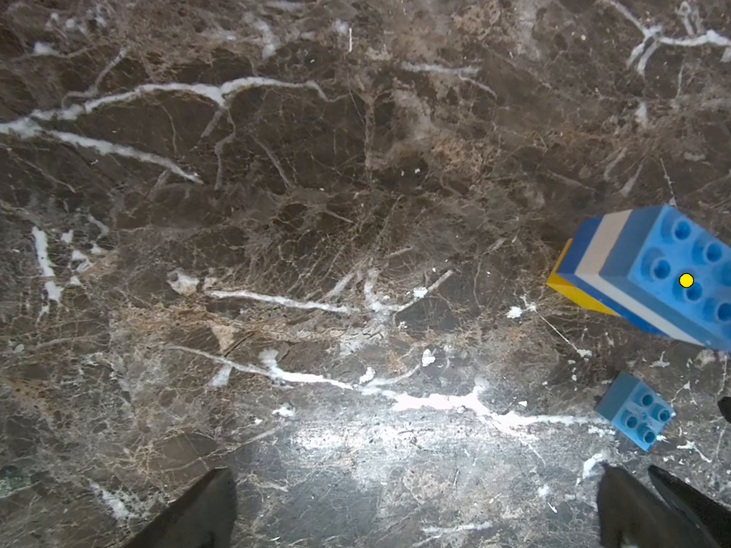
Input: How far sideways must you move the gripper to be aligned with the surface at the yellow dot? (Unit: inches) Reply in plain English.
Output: The lateral offset of the surface at the yellow dot from the gripper fingertips is 4.1 in to the right.
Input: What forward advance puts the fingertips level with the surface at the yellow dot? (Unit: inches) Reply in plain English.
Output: The approach-axis offset between the TCP and the surface at the yellow dot is 2.5 in.
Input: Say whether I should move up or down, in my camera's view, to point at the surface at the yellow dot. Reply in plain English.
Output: To face the surface at the yellow dot head-on, the arm should shift in its camera frame up.
